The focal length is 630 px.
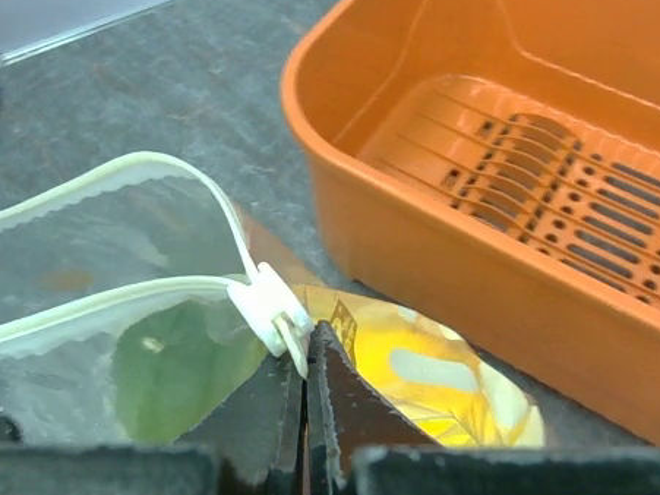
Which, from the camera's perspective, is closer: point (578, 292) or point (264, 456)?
point (264, 456)

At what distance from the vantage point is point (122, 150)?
0.569 meters

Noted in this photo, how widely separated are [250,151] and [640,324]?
0.367 metres

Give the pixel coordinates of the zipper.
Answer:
(91, 306)

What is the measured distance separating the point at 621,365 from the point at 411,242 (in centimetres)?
13.1

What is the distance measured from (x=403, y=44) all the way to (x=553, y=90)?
0.454 ft

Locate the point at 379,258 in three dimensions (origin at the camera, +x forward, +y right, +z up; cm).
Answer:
(41.2, 3.2, -0.7)

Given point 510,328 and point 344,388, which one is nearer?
point 344,388

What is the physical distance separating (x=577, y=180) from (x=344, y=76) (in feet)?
0.706

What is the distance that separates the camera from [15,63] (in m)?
0.634

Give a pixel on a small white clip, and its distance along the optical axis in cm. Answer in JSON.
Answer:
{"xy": [270, 303], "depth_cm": 11.7}

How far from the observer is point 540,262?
307 millimetres

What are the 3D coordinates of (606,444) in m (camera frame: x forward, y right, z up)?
(0.423, 0.185, -0.132)

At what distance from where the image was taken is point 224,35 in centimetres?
65.3

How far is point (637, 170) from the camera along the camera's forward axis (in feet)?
1.727

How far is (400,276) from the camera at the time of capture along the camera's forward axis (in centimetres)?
41.7

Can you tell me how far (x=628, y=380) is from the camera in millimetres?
354

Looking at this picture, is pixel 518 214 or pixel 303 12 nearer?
pixel 518 214

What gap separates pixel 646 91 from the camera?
1.656ft
